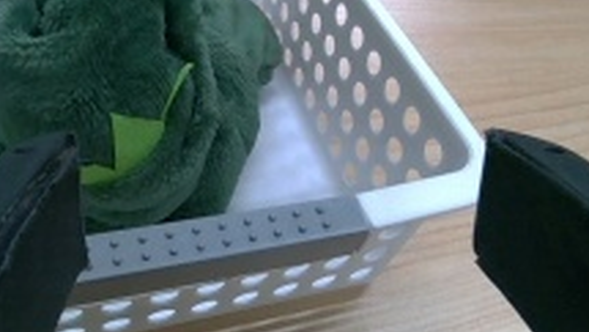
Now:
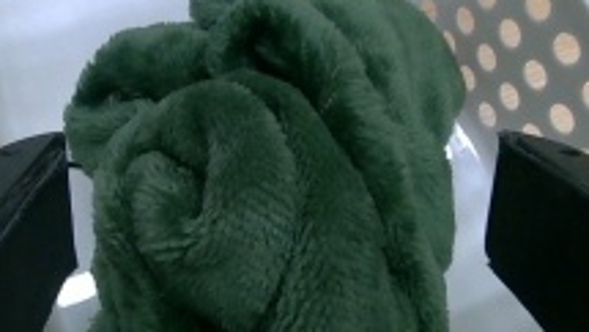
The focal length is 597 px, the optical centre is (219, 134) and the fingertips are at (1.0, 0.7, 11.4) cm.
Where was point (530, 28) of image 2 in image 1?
[324, 12]
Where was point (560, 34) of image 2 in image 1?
[335, 4]
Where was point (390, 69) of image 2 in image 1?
[218, 8]
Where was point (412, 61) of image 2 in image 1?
[240, 18]
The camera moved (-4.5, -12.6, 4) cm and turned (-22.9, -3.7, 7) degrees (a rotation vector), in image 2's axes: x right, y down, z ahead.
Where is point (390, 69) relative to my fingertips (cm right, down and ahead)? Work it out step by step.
In image 1: (218, 8)
Lens distortion: small
Without the rotation = (218, 8) rotated by (22.9, 3.7, -7) degrees = (226, -282)
Parallax in y = -282 - 69 = -351 px
Pixels from centre = -282 - 134 = -416 px
Depth = (focal length * move down - pixels from centre * move ahead) / parallax = (597 * (-12.6) - (-416) * 4) / (-351) = (-7522.2 - (-1664)) / (-351) = -5858.2 / (-351) = 16.7 cm
Right of the camera = (x - centre x) * depth / focal length = (390 - 219) * 16.7 / 597 = 4.8 cm
Down from the camera = (y - centre y) * depth / focal length = (69 - 134) * 16.7 / 597 = -1.8 cm
Offset = (right, down, depth) - fingertips = (4.8, -1.8, 16.7) - (1.0, 0.7, 11.4) = (3.8, -2.5, 5.3) cm
Would closing now pinch that exact spot? no
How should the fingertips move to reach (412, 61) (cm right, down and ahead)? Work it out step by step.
In image 1: (240, 18)
Lens distortion: small
Without the rotation = (240, 18) rotated by (22.9, 3.7, -7) degrees = (253, -273)
Parallax in y = -273 - 61 = -334 px
Pixels from centre = -273 - 134 = -407 px
Depth = (focal length * move down - pixels from centre * move ahead) / parallax = (597 * (-12.6) - (-407) * 4) / (-334) = (-7522.2 - (-1628)) / (-334) = -5894.2 / (-334) = 17.6 cm
Right of the camera = (x - centre x) * depth / focal length = (412 - 219) * 17.6 / 597 = 5.7 cm
Down from the camera = (y - centre y) * depth / focal length = (61 - 134) * 17.6 / 597 = -2.2 cm
Offset = (right, down, depth) - fingertips = (5.7, -2.2, 17.6) - (1.0, 0.7, 11.4) = (4.7, -2.9, 6.2) cm
Would closing now pinch that exact spot? no
